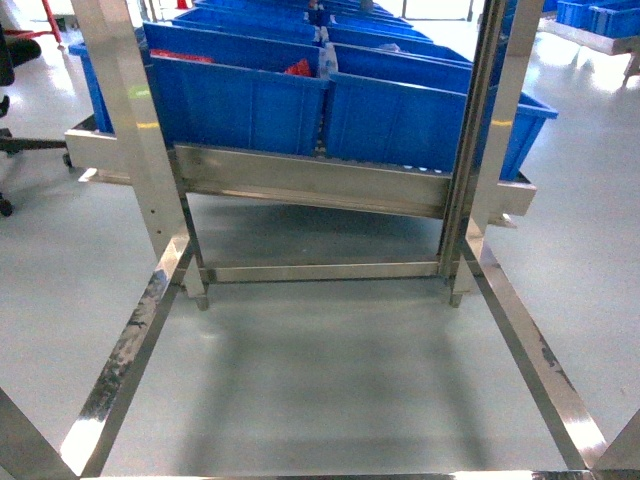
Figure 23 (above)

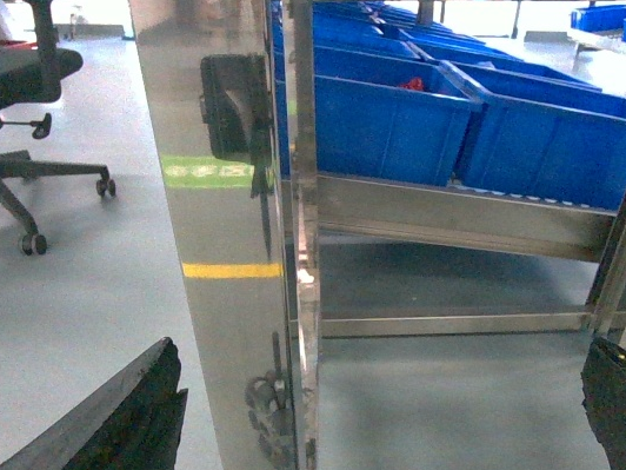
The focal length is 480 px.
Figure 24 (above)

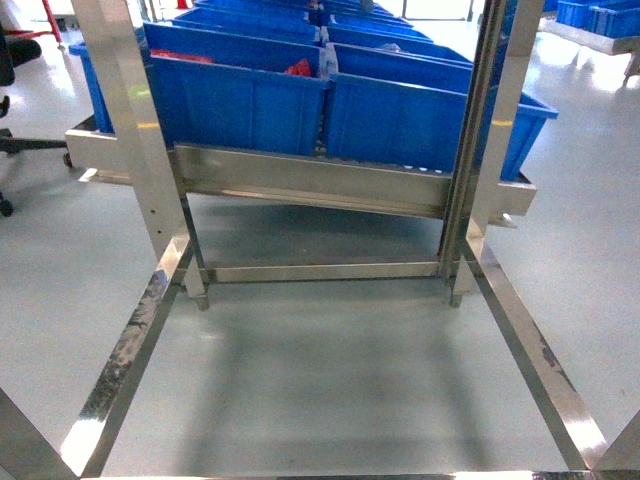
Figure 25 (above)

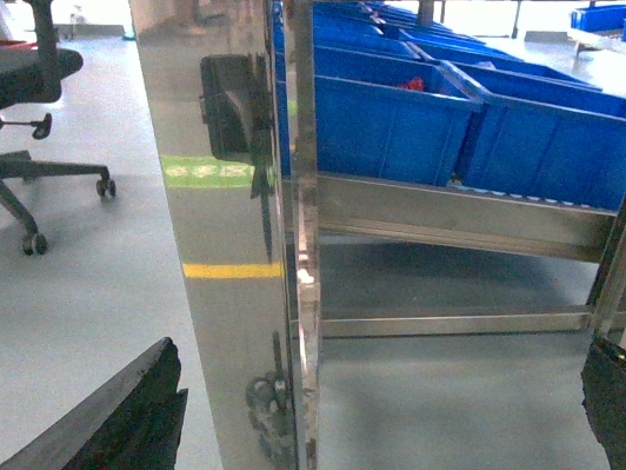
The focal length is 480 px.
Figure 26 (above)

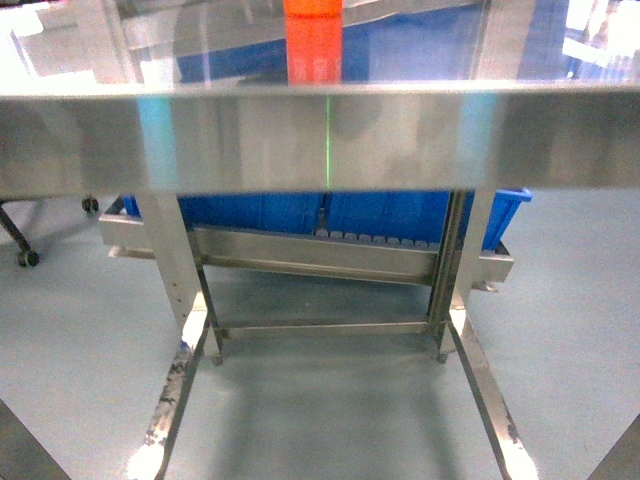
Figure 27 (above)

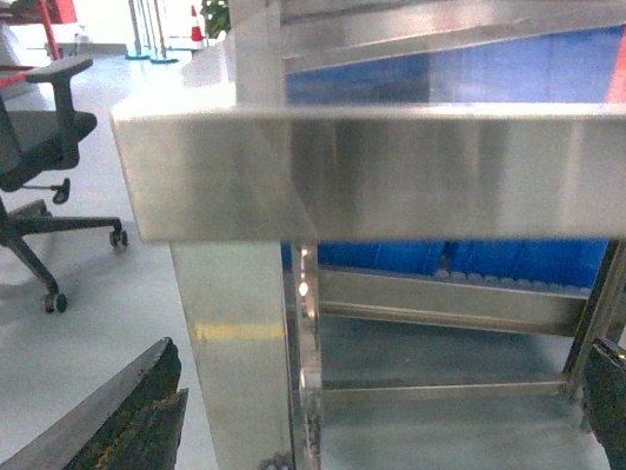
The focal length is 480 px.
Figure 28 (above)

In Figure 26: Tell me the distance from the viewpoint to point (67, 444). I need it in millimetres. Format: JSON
{"value_mm": 69}

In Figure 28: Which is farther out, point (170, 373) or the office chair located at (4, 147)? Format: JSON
{"value": "office chair located at (4, 147)"}

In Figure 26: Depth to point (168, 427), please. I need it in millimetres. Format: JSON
{"value_mm": 91}

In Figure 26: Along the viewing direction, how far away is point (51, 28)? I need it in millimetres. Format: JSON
{"value_mm": 1275}

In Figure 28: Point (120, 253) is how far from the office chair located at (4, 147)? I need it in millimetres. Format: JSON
{"value_mm": 511}

